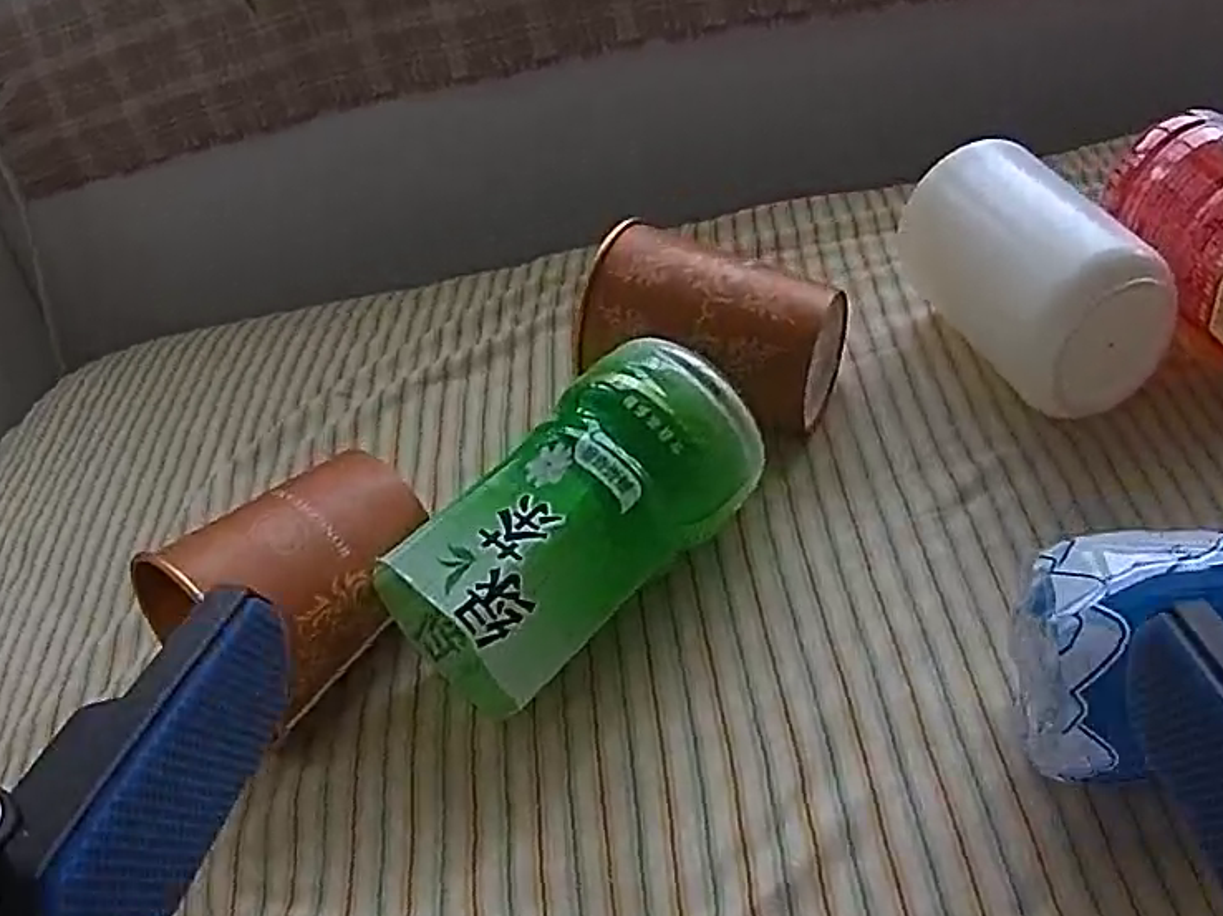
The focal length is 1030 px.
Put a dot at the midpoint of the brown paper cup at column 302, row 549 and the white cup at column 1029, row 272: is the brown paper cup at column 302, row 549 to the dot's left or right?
left
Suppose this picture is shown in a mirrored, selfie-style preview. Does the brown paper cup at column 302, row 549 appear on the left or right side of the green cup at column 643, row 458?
right
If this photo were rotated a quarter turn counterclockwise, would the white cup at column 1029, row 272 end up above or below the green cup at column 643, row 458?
above
